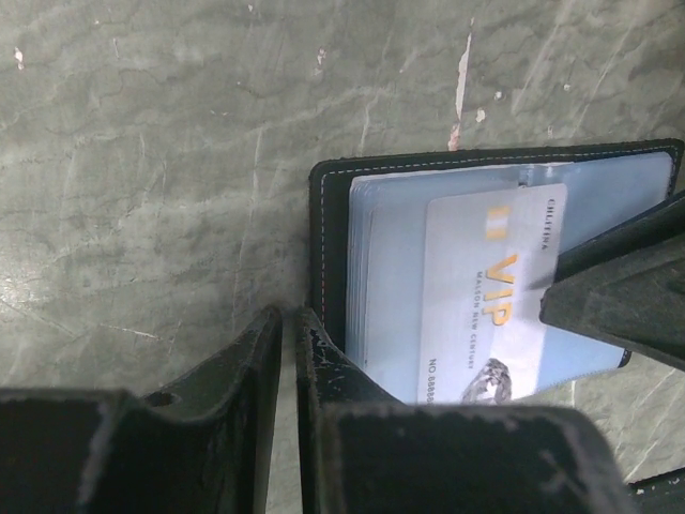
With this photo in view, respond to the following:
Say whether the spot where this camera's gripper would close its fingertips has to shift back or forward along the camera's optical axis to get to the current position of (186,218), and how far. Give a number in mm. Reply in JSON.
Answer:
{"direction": "back", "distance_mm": 18}

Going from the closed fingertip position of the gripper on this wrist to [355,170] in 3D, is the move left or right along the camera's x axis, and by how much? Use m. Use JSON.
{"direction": "right", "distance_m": 0.022}

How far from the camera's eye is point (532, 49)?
0.516 feet

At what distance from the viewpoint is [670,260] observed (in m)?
0.14

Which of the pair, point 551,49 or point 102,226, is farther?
point 551,49

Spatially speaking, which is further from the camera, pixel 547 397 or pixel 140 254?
pixel 547 397

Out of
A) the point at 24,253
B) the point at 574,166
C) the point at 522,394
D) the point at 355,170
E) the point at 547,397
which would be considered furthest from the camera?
the point at 547,397

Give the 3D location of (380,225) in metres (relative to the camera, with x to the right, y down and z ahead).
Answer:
(0.011, -0.009, 0.139)

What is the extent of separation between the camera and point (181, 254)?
133 millimetres

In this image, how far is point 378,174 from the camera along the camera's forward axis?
144 millimetres

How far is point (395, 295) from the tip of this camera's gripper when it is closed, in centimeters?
3.5

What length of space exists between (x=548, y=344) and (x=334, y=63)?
13.4 centimetres

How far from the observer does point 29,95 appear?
0.11 meters

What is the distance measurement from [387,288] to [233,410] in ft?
0.28

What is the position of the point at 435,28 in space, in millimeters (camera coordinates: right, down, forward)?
(28, -69, 142)

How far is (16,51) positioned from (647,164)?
0.21 meters

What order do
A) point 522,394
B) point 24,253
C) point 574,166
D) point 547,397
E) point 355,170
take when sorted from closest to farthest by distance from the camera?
point 24,253 → point 355,170 → point 574,166 → point 522,394 → point 547,397

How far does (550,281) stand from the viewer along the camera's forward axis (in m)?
0.18

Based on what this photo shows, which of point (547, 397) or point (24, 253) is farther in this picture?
point (547, 397)

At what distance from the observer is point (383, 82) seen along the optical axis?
0.462 ft

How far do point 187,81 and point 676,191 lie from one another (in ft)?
0.67

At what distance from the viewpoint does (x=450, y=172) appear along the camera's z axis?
0.495ft

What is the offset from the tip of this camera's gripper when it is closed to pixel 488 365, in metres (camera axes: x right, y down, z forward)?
(0.072, 0.022, 0.027)

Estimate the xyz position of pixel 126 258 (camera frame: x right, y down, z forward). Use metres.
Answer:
(-0.062, 0.000, 0.127)

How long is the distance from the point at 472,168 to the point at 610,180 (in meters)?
0.06

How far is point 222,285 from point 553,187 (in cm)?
11.7

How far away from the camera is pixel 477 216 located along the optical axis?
0.15 metres
